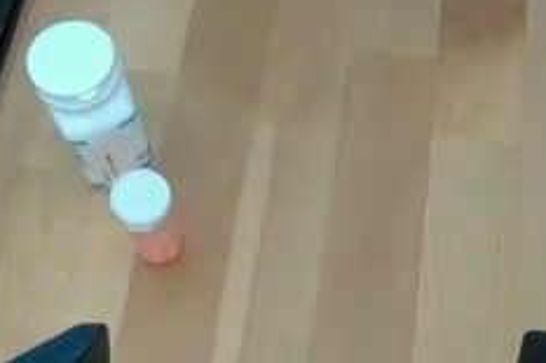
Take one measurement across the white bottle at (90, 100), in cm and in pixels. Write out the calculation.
Physical size ≈ 3.7 cm
Edge pixels: (51, 115), (128, 86)
Size in pixels = √((128 - 51)² + (115 - 86)²) = 82 px
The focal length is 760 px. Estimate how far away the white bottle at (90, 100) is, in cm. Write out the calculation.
Distance from the camera = focal length · physical size / size in pixels = 760 · 3.7 / 82 = 34.3 cm
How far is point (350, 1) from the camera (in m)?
0.436
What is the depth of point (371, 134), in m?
0.404
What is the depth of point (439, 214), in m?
0.385
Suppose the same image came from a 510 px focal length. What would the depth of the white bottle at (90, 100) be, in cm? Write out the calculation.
Distance from the camera = focal length · physical size / size in pixels = 510 · 3.7 / 82 = 23.0 cm
